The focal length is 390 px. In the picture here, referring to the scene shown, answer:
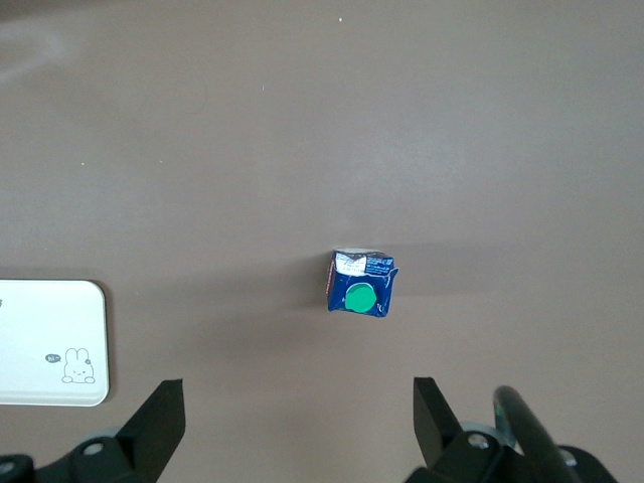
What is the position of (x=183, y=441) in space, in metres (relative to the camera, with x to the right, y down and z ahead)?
(-0.247, 0.347, 0.677)

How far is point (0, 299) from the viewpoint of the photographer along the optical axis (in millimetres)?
665

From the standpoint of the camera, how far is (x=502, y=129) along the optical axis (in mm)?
596

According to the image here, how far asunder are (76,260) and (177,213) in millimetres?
196

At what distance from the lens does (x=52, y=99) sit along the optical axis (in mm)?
637

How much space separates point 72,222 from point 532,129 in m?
0.760

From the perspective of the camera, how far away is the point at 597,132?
1.927 feet

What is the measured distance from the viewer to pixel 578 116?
587mm

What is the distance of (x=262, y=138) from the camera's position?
2.036ft

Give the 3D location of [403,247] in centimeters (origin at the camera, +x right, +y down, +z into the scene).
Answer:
(12.5, 0.6, 62.2)

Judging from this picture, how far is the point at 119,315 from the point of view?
66.3 cm

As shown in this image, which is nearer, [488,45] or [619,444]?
[488,45]

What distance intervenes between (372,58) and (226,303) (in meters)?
0.455

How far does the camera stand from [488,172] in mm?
603

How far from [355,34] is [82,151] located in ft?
1.587

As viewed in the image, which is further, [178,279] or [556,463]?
[178,279]

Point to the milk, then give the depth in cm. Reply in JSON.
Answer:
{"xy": [361, 284], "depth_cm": 42.4}
